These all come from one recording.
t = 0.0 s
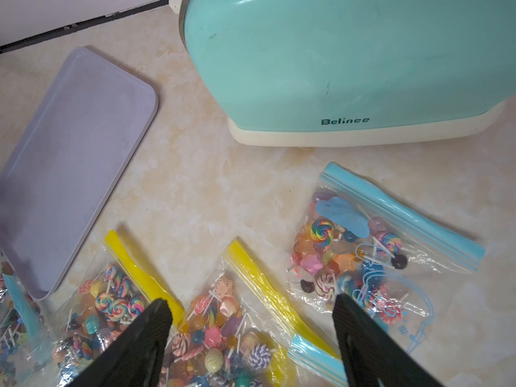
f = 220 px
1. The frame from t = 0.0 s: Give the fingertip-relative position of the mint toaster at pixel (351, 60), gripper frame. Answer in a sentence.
The move that takes the tool tip to the mint toaster at pixel (351, 60), in its own frame, is 6.3 cm right, 9.4 cm up and 9.8 cm forward.
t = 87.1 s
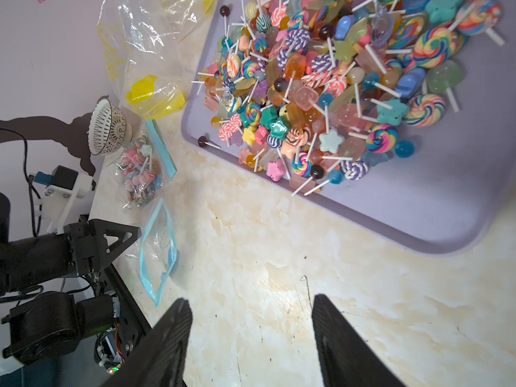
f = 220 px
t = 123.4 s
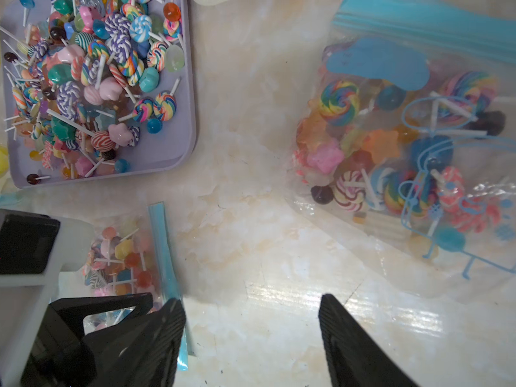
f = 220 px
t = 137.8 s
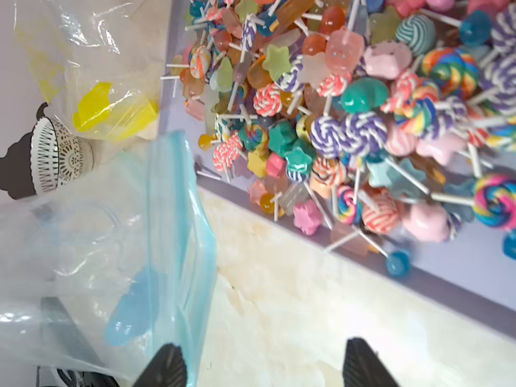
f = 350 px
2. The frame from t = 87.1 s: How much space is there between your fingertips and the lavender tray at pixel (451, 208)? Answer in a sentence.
The lavender tray at pixel (451, 208) lies roughly 17.8 cm from the fingertips.
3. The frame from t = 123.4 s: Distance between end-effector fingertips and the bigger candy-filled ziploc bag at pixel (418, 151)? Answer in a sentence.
The bigger candy-filled ziploc bag at pixel (418, 151) is located 13.2 cm from the end effector's fingertips.
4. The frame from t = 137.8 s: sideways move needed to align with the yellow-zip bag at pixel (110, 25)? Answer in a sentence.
Laterally, the yellow-zip bag at pixel (110, 25) lies away from the gripper tips by 18.3 cm left.
